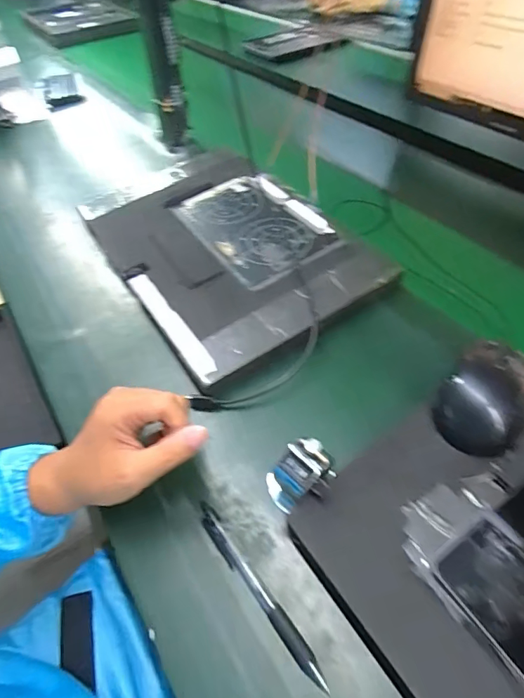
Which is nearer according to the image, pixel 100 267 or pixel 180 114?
pixel 100 267

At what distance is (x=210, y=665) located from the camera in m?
0.312

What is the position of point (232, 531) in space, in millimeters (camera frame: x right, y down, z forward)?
(-24, 140, 360)

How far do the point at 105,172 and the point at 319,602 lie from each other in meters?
0.924

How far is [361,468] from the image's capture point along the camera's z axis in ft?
1.176

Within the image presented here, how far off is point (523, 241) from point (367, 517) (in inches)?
19.93

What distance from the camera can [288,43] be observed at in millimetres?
1090

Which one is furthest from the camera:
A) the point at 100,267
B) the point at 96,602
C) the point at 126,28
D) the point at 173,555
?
the point at 126,28

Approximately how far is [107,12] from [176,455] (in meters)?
1.478

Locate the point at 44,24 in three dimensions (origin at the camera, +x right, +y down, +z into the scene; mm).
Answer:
(-659, -983, 1189)

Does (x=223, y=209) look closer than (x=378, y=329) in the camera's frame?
No

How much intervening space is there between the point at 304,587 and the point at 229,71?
1.057m

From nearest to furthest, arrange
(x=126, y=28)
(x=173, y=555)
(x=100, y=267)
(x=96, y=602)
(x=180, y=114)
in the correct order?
(x=173, y=555), (x=96, y=602), (x=100, y=267), (x=180, y=114), (x=126, y=28)

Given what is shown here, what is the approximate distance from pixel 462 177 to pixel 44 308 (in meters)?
0.734

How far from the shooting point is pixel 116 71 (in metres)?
0.954

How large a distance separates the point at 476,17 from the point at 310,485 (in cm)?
68.9

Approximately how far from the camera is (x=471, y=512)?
0.332 metres

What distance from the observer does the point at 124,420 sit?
322 millimetres

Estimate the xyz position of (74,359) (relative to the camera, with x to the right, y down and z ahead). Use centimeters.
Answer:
(-20.3, 1.0, 46.7)

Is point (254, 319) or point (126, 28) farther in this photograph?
point (126, 28)

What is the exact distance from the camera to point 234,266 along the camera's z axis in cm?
50.1

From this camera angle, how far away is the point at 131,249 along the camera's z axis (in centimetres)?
53.0

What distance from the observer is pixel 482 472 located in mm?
350
